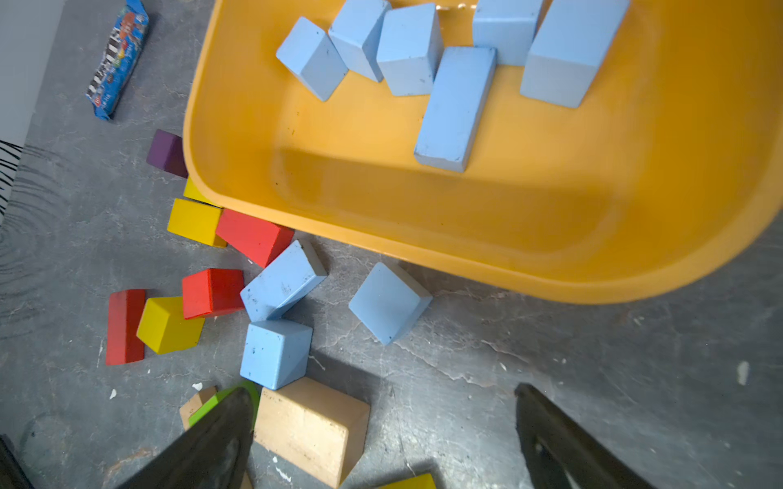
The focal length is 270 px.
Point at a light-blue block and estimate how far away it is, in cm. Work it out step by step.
Location: (580, 26)
Edge pixels: (539, 30), (603, 60)
Size in pixels = √((603 - 539)² + (60 - 30)²) = 71 px
Physical size ≈ 3.0 cm
Distance from the camera = focal length × physical size / size in pixels = 270 × 3.0 / 71 = 11.4 cm
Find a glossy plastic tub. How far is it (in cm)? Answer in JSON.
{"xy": [604, 201], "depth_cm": 13.2}
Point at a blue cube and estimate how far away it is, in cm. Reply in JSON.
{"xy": [411, 39], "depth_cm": 14.7}
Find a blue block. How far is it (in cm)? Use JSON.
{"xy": [390, 301], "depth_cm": 13.9}
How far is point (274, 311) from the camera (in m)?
0.184
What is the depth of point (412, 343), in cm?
16.2
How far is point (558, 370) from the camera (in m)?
0.135
